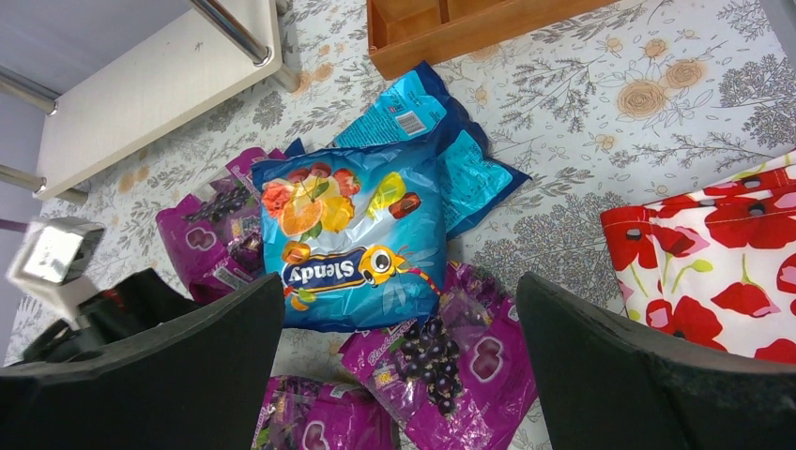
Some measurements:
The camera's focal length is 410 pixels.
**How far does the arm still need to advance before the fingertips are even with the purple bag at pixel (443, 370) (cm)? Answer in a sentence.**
To be level with the purple bag at pixel (443, 370), the gripper must still advance 3.7cm.

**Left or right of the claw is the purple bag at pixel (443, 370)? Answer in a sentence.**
With the gripper as reference, the purple bag at pixel (443, 370) sits to the right.

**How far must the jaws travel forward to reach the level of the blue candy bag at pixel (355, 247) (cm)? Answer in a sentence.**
The forward distance from the fingertips along the tool axis to the blue candy bag at pixel (355, 247) is 13.2cm.

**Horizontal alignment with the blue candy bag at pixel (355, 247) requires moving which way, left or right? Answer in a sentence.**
From the hand's current position, the blue candy bag at pixel (355, 247) is to the left.

